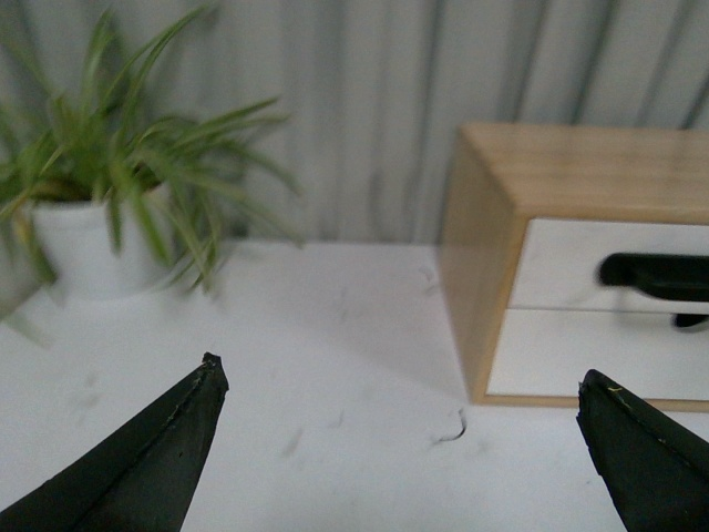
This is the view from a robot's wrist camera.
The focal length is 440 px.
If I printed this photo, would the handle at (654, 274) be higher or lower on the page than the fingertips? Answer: Higher.
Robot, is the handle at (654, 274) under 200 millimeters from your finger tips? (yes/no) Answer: No.
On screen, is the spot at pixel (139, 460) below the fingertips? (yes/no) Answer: Yes.
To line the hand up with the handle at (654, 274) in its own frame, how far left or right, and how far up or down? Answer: Right by 213 millimeters, then down by 94 millimeters.
